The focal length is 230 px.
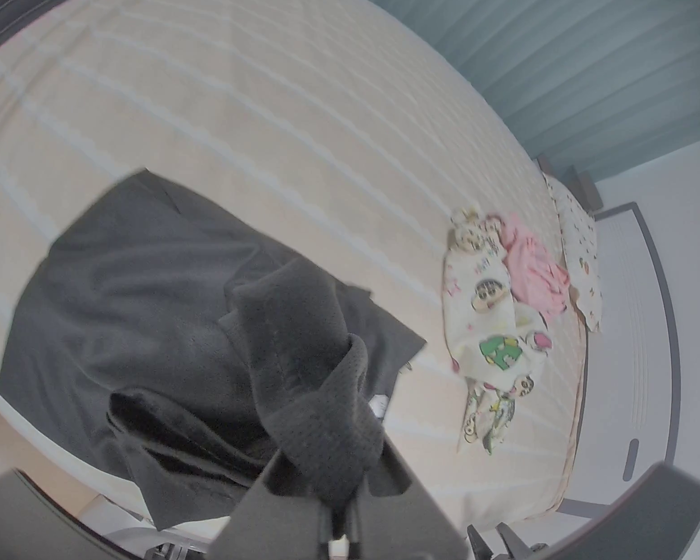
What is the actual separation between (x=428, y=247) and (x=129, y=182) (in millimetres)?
330

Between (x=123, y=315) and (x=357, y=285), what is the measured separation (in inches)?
7.80

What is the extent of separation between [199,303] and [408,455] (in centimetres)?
26.0

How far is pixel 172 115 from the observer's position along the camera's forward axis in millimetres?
165

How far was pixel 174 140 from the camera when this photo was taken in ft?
0.540

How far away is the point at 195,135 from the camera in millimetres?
175

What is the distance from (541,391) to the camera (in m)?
0.433

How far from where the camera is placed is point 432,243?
308 mm

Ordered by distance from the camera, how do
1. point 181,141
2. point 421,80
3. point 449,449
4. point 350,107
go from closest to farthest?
point 181,141 → point 449,449 → point 350,107 → point 421,80

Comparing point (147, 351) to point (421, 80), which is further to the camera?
point (421, 80)

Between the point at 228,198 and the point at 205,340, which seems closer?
the point at 205,340

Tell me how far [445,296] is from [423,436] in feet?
0.566

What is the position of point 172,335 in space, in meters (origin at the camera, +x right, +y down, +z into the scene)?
(-0.118, 0.037, 0.128)

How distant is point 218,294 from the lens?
0.500 ft

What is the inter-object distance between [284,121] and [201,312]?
22.5 centimetres

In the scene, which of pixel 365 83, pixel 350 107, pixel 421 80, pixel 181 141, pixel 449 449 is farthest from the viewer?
pixel 421 80

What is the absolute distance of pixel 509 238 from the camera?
33.5 cm

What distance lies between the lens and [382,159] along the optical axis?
11.69 inches

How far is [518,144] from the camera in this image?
0.866 metres

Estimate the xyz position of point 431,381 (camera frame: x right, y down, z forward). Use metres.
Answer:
(0.097, 0.119, 0.256)

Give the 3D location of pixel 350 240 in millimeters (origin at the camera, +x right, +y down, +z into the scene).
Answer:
(1, -41, 240)

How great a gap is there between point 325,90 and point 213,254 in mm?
288

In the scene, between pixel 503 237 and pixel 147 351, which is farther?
pixel 503 237
